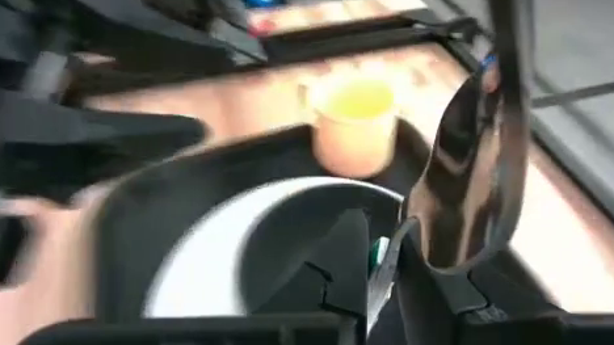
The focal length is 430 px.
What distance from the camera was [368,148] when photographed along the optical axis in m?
0.43

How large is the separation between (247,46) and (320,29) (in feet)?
0.42

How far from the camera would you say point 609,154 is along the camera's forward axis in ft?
5.41

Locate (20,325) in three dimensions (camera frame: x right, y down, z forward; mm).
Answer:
(-238, 128, 384)

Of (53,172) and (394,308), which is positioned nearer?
(53,172)

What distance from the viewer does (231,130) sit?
540mm

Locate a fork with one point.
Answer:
(478, 150)

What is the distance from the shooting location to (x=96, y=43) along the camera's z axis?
0.22 metres

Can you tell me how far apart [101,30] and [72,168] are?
6.5cm

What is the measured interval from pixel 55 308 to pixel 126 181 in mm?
134

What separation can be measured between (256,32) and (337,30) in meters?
0.13

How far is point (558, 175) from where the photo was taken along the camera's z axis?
0.45 m

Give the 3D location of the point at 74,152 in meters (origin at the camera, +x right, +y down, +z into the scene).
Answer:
(-0.096, -0.008, 0.188)

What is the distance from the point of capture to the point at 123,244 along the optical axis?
43.2 centimetres

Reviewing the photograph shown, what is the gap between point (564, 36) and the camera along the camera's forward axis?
2.27 meters

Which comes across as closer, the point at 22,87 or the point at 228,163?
the point at 22,87

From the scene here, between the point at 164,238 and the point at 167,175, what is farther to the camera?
the point at 167,175

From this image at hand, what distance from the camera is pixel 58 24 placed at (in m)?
0.21
